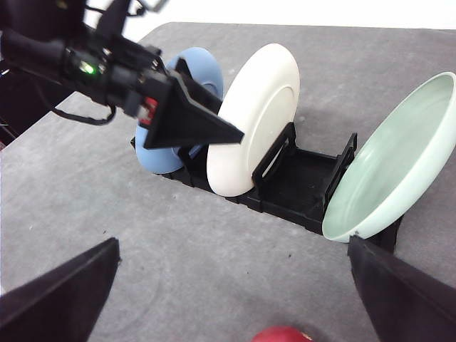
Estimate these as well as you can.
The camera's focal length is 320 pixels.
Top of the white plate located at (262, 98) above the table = 20 cm
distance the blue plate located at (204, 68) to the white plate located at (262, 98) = 14 cm
